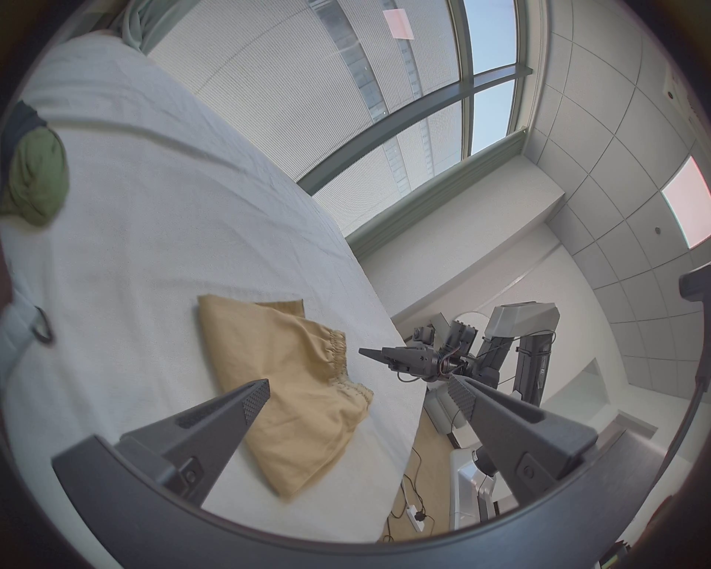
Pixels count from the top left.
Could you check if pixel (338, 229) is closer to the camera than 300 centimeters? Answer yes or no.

yes

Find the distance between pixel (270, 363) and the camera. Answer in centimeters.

23 centimeters

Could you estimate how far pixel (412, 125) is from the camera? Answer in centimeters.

120 centimeters

